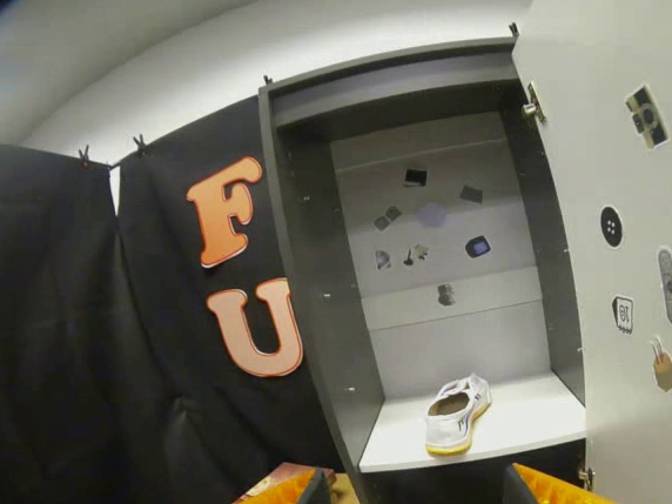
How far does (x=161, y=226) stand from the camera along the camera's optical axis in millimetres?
1157

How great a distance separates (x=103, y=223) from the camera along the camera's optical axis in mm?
1161

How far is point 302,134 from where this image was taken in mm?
608

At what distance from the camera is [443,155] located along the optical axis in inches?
28.12

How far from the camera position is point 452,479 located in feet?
1.907

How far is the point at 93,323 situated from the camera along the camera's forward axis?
100.1 centimetres

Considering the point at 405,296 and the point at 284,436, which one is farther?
the point at 284,436

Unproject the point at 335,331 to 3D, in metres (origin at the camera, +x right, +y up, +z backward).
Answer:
(-0.003, -0.133, -0.553)

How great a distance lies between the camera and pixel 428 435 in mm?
456

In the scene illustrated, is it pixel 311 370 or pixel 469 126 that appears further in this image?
pixel 469 126

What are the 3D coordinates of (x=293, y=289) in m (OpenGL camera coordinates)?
(-0.053, -0.051, -0.465)

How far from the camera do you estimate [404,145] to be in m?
0.735

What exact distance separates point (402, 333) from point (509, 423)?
297 mm

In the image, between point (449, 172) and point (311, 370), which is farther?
point (449, 172)

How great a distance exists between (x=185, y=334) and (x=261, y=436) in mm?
414

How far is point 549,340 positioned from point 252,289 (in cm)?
73.4

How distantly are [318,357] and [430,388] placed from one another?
1.130 ft

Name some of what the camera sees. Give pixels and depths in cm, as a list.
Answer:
- shelf (526, 418): 46.0 cm
- shoe cabinet (313, 264): 53.7 cm
